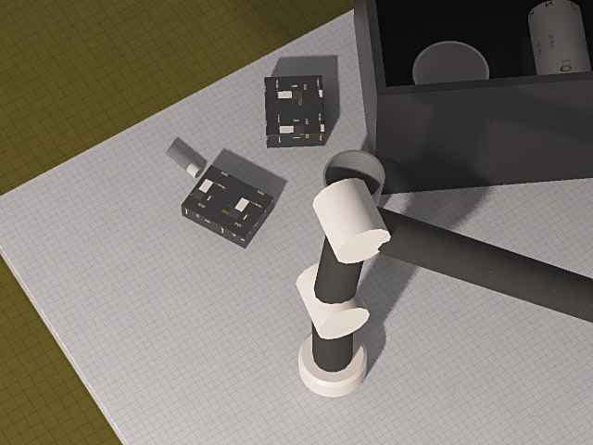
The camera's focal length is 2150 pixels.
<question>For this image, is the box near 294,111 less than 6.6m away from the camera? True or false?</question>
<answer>True</answer>
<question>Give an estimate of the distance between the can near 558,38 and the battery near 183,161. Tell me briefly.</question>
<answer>Looks like 0.5m.</answer>
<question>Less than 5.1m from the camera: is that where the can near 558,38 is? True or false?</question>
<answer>True</answer>
